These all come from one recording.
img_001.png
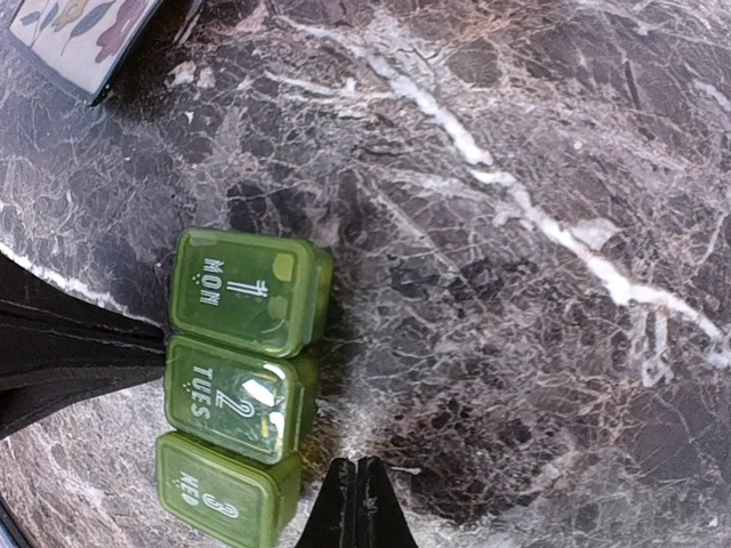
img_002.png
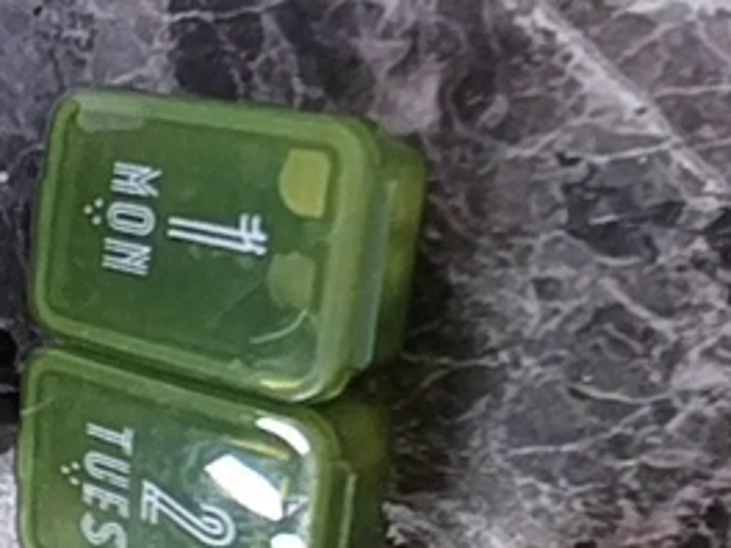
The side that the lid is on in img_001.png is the left.
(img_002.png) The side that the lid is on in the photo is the left.
